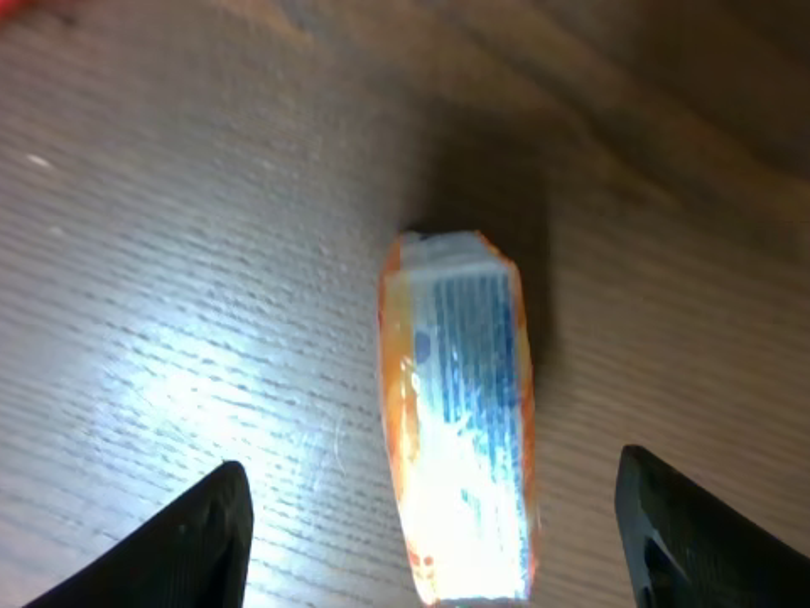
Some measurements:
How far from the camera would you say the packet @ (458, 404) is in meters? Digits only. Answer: 0.095
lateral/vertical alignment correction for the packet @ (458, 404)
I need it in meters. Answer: right: 0.006 and up: 0.016
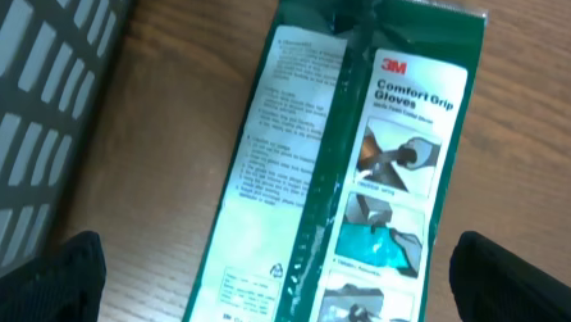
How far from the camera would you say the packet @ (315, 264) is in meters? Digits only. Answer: 0.245
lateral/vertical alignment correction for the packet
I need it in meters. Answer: right: 0.025 and down: 0.119
